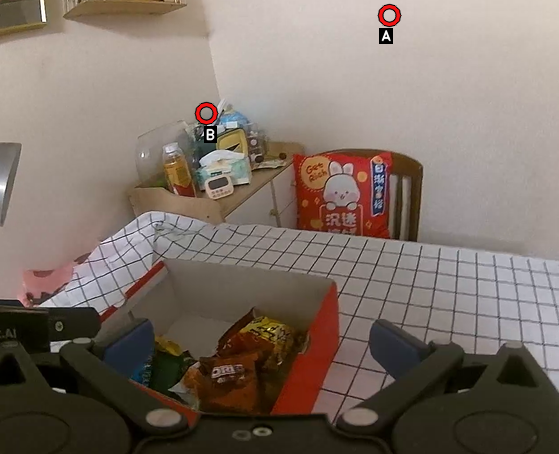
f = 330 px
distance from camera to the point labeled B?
about 126.2 cm
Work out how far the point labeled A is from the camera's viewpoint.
about 93.6 cm
